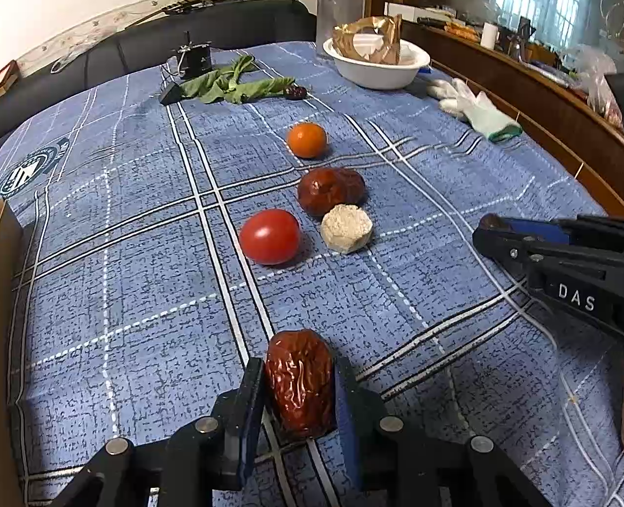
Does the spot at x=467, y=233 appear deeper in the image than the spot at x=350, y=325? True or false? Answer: true
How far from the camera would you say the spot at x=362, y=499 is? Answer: The camera is 8.7 centimetres from the spot at x=362, y=499.
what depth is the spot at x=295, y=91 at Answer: I'd estimate 32.1 centimetres.
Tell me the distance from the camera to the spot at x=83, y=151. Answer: The spot at x=83, y=151 sits about 26.5 centimetres away.
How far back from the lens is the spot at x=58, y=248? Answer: Its depth is about 16.9 centimetres.
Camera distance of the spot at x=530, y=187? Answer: Maybe 22.3 centimetres.
